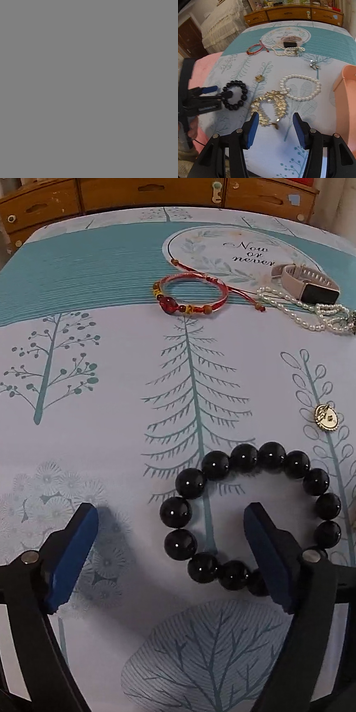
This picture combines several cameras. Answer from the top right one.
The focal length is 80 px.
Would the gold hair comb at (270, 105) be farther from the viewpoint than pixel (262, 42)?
nope
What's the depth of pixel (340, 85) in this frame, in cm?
9.2 centimetres
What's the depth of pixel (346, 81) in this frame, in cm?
9.8 centimetres
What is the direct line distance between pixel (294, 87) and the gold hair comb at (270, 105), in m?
0.055 metres
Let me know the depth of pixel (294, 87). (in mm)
148 millimetres
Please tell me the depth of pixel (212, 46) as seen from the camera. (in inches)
56.2 inches
